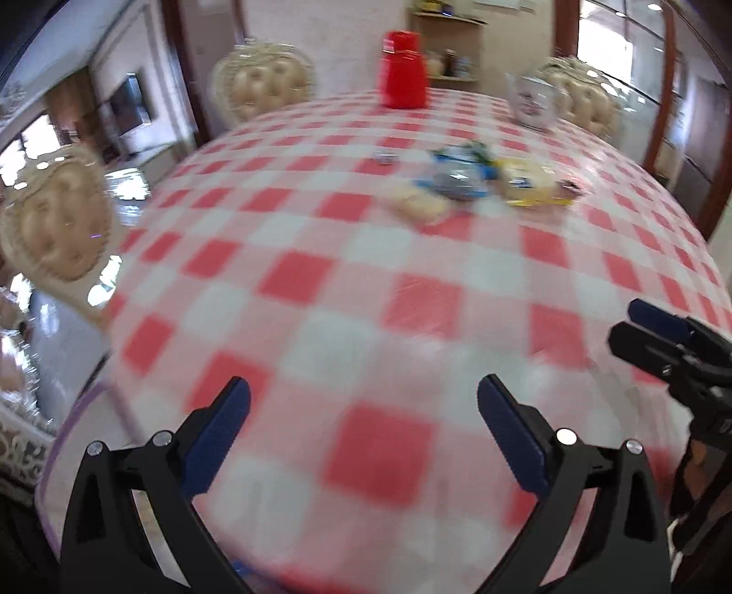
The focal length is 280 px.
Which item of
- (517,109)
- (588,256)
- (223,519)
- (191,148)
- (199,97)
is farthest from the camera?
(191,148)

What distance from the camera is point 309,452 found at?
0.144 meters

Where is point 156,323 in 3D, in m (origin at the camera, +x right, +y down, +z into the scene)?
(-0.195, 0.021, 0.211)

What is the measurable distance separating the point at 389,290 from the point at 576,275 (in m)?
0.185

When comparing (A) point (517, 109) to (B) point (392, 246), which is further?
(A) point (517, 109)

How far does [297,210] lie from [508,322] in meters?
0.244

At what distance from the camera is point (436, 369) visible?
173mm

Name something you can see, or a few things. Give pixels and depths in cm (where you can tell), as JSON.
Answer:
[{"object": "blue packet", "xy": [457, 180], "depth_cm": 27.4}, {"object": "wall shelf", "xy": [450, 50]}, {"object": "red container", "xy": [402, 71], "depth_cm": 52.0}, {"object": "pale snack", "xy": [418, 205], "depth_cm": 26.3}, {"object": "clear printed jar", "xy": [533, 100]}, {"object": "yellow packet", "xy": [533, 185], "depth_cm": 25.6}]

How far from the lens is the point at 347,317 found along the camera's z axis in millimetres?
203

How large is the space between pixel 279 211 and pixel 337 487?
281mm

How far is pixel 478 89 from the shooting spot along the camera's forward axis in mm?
1105

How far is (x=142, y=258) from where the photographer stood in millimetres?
280

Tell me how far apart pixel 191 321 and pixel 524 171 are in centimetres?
38.7

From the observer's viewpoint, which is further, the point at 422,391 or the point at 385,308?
the point at 385,308

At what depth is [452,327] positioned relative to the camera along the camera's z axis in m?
0.192

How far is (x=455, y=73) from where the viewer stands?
1.022 metres

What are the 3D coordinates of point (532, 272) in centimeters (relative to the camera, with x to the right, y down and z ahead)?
(15.0, -2.6, 22.0)

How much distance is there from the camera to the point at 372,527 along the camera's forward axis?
11.4cm
